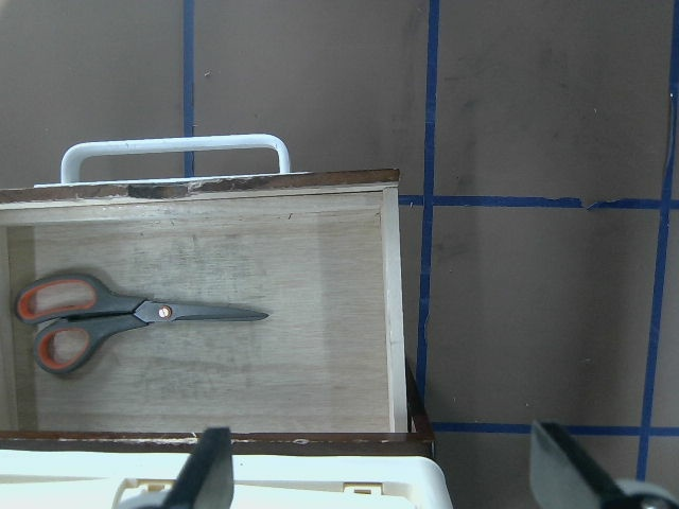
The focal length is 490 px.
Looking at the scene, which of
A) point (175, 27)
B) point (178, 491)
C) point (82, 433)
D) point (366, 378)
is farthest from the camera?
point (175, 27)

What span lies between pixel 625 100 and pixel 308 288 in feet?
1.184

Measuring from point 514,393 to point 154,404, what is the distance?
1.141ft

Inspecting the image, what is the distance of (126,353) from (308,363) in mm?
144

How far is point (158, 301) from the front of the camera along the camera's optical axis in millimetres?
389

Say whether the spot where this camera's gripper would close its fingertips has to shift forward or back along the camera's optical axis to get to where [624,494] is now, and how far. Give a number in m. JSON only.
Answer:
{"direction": "back", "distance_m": 0.050}

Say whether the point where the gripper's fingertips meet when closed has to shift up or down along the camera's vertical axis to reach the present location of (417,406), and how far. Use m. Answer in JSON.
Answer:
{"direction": "down", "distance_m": 0.048}

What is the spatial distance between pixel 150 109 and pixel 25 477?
34.5cm

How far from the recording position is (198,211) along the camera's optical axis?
350 millimetres

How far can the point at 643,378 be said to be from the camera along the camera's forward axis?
50.2cm

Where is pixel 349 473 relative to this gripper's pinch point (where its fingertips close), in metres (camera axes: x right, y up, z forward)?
(-0.007, -0.067, 0.123)

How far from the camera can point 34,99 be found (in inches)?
19.42

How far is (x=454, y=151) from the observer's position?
0.485 meters

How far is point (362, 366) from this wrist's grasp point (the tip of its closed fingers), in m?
0.223

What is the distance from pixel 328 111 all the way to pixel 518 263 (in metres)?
0.242

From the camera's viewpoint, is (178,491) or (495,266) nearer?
(178,491)

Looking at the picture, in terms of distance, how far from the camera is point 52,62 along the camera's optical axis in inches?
19.24

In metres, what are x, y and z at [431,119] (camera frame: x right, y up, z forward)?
(0.088, 0.135, 0.483)

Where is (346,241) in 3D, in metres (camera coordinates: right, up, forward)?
(0.004, 0.012, 0.382)

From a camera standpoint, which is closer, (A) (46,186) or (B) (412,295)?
(A) (46,186)

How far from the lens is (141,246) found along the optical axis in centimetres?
38.9

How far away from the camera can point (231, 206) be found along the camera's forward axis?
35.0cm

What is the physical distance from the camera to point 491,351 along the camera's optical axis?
504 millimetres

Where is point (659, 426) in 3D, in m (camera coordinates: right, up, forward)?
(0.329, -0.176, 0.507)

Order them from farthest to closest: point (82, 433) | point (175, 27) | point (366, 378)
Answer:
point (175, 27) → point (366, 378) → point (82, 433)

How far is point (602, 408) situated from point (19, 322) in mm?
547

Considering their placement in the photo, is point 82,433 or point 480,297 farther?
point 480,297
